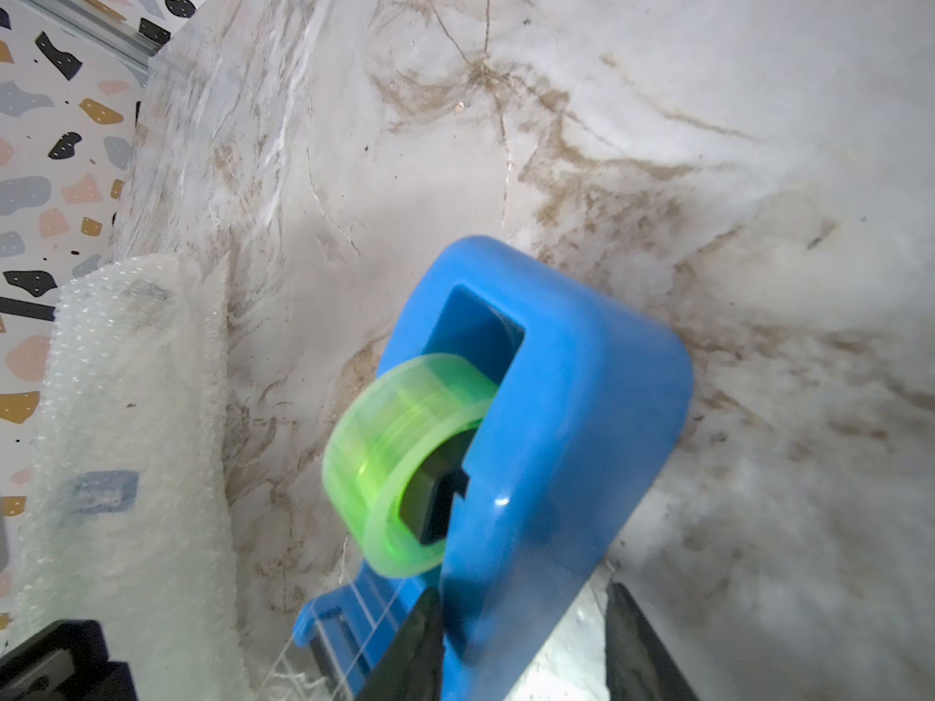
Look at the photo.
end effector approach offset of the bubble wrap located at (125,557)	78 mm
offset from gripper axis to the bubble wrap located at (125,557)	194 mm to the left, then 78 mm down
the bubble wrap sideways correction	194 mm to the left
